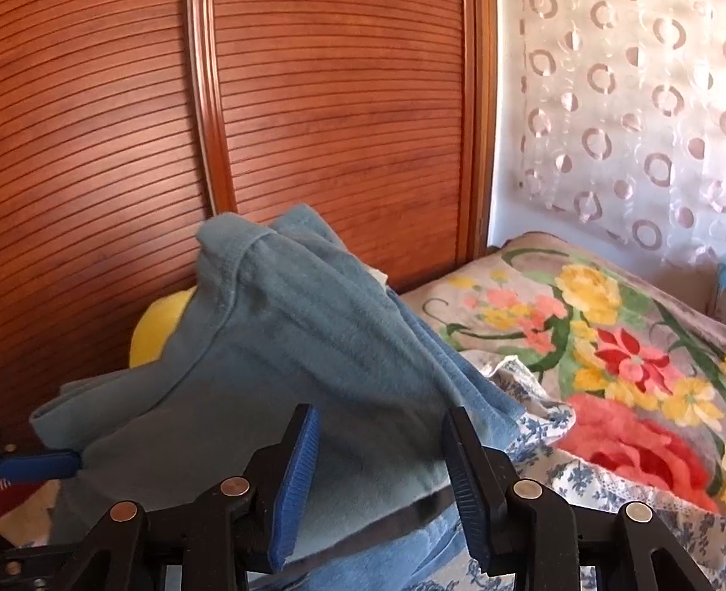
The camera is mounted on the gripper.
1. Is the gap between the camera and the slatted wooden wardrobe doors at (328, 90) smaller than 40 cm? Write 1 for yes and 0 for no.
0
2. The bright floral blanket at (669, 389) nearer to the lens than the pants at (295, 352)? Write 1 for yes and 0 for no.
0
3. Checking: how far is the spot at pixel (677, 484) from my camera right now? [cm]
Approximately 43.1 cm
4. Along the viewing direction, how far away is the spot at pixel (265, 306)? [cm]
Approximately 17.3 cm
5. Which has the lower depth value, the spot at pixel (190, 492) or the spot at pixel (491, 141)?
The spot at pixel (190, 492)
